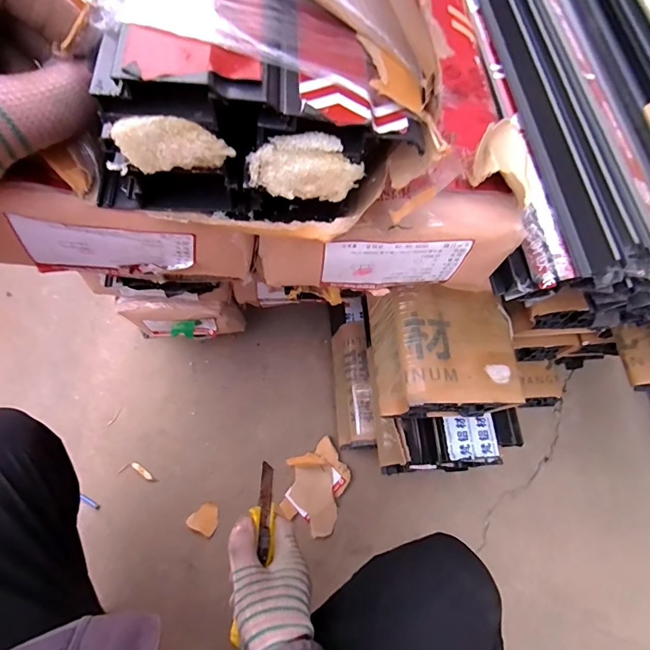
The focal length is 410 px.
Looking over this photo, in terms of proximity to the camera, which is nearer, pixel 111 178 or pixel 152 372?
pixel 111 178

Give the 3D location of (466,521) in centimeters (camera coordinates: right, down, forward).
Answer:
(24.7, 34.4, 72.3)

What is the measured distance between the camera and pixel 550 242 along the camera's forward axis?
33.0 centimetres

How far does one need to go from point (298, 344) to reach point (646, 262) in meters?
0.601

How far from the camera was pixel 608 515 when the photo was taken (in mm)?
743

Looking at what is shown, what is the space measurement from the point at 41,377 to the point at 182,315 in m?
0.388

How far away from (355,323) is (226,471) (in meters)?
0.346

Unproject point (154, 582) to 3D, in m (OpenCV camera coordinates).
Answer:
(-0.269, 0.407, 0.652)

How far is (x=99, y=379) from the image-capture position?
0.759 meters

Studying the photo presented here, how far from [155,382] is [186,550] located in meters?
0.295

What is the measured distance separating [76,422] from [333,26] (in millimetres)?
756

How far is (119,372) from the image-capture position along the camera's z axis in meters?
0.769

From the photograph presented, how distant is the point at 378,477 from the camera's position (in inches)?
28.86

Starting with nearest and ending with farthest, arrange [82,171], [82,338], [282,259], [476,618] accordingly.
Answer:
[82,171] < [282,259] < [476,618] < [82,338]

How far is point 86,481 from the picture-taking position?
69.7 cm

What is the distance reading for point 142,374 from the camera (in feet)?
2.544

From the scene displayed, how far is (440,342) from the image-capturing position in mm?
450

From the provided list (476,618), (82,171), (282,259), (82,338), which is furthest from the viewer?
(82,338)

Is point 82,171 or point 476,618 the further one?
point 476,618

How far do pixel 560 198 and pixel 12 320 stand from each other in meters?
0.924

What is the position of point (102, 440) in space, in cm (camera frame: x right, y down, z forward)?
(-39.0, 20.3, 72.4)

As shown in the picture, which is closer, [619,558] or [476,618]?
[476,618]

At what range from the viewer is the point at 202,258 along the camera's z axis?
0.277 m
